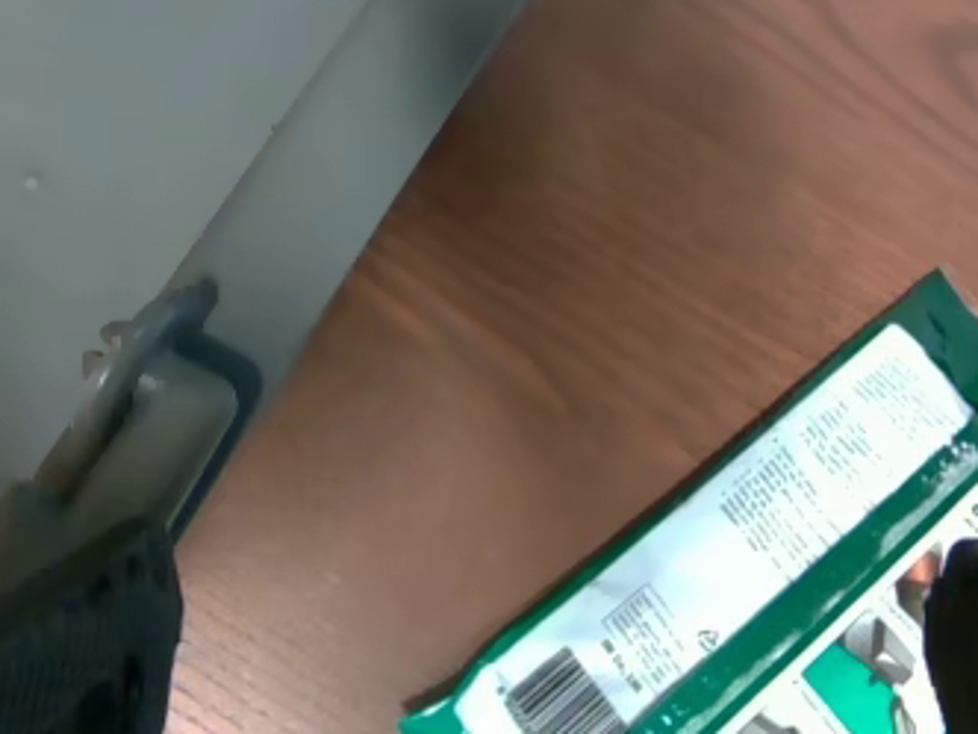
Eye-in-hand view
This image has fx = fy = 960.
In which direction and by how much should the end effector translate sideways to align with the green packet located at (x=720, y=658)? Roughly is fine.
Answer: Best guess: 7 cm right.
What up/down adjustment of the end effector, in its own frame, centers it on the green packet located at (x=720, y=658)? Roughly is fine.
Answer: Shift 22 cm down.
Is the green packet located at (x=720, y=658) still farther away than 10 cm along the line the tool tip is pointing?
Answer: yes
